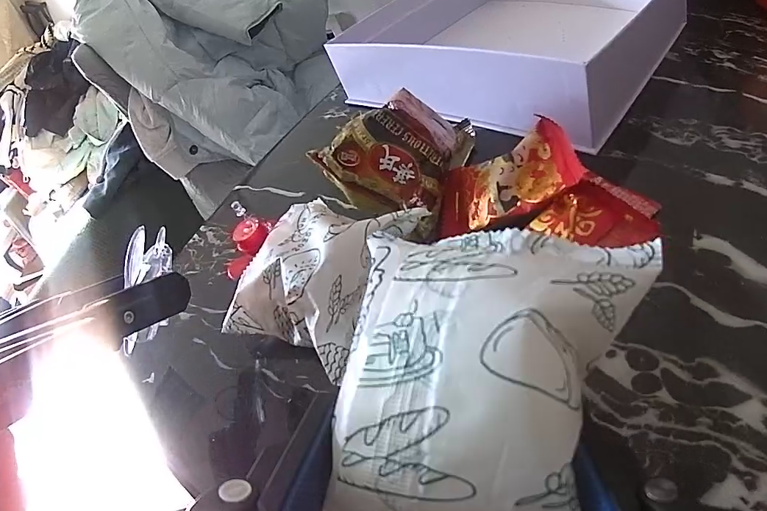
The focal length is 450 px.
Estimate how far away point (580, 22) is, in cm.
35.0
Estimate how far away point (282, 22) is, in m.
0.749
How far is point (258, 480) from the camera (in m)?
0.078
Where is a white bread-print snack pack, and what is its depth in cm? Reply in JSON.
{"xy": [472, 407], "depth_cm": 8.8}
